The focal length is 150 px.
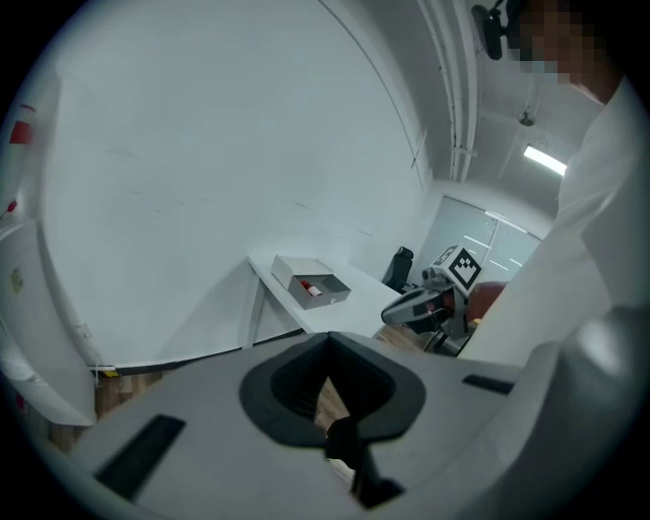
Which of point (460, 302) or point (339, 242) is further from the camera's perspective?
point (339, 242)

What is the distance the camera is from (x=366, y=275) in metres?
1.115

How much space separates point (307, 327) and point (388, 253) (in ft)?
6.469

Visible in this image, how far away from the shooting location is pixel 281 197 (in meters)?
0.663

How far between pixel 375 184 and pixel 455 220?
2390 mm

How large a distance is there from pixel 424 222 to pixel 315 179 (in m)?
2.754

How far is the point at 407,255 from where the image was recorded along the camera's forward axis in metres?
2.475

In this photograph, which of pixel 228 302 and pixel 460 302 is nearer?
pixel 460 302

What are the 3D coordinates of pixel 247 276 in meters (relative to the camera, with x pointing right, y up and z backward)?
(-0.389, -0.086, -0.705)

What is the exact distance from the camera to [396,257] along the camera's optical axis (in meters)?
2.455

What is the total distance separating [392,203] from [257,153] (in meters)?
1.448

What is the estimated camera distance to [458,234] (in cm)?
234.3

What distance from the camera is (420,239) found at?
8.872 feet

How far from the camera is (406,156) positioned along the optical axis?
53.25 inches

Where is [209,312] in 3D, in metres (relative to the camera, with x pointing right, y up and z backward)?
(-0.567, -0.259, -0.620)

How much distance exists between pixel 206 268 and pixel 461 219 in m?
3.616

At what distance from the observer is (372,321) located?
1.789ft

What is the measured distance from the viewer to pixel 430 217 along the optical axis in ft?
8.511

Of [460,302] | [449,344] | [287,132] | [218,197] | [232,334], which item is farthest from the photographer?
[449,344]

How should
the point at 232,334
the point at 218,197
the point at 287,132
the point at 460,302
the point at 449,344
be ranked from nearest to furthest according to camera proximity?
1. the point at 460,302
2. the point at 218,197
3. the point at 287,132
4. the point at 232,334
5. the point at 449,344

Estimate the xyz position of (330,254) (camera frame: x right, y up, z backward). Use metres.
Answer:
(0.032, 0.036, -1.117)

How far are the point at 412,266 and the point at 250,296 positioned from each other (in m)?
2.945

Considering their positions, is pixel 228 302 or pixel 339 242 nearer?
pixel 228 302
